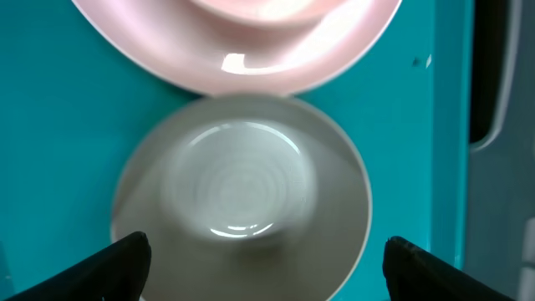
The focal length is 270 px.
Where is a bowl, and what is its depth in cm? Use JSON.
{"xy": [244, 193], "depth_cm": 16.9}
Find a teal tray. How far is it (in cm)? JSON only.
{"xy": [84, 103], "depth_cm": 14.7}
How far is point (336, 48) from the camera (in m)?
0.151
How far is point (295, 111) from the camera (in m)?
0.139
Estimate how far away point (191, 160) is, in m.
0.157
